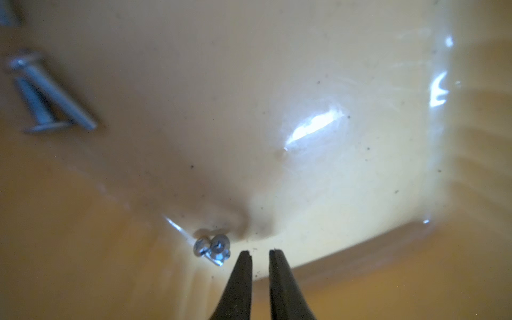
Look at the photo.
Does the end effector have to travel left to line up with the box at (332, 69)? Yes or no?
No.

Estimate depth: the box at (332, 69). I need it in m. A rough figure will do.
0.06 meters.

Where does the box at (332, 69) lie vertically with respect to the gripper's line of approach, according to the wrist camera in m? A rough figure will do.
Up 0.09 meters.

